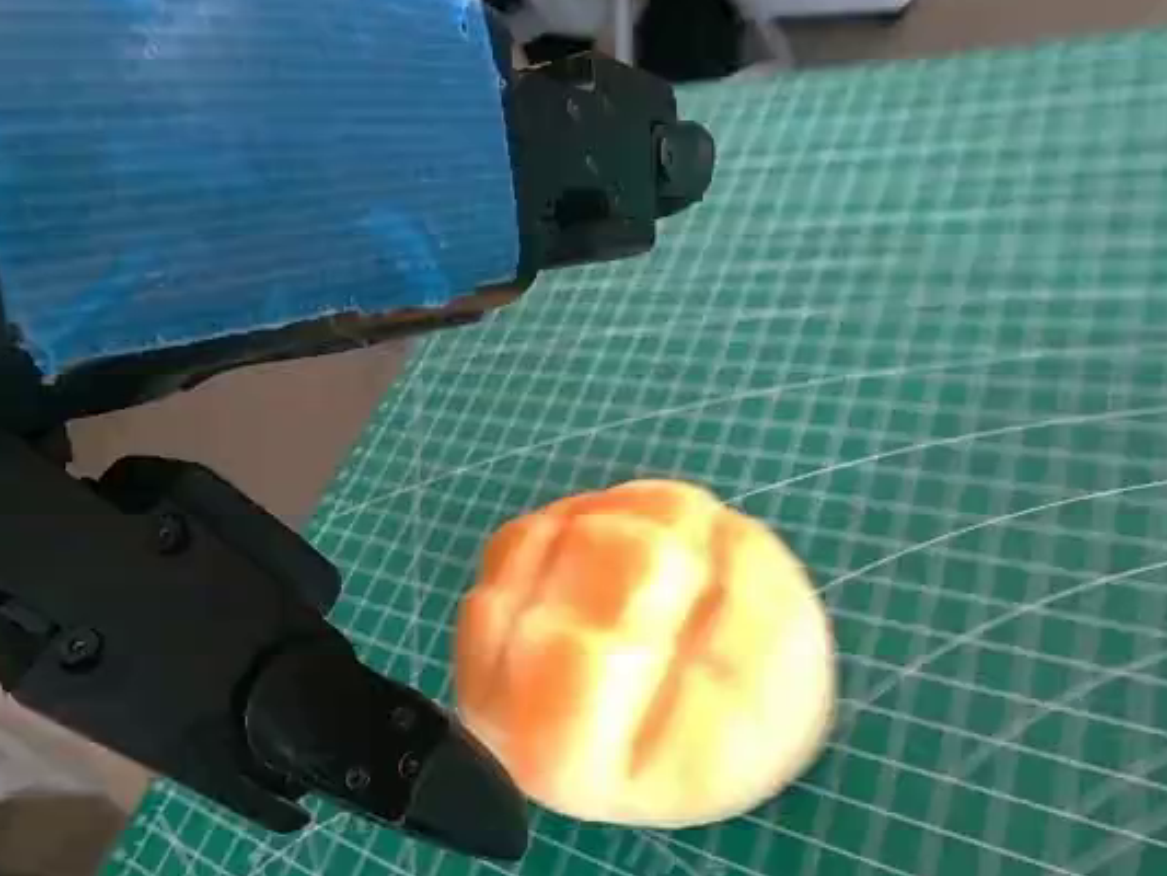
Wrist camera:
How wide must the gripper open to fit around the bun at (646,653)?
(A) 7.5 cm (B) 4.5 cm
(A) 7.5 cm
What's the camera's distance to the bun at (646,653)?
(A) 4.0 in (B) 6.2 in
(B) 6.2 in
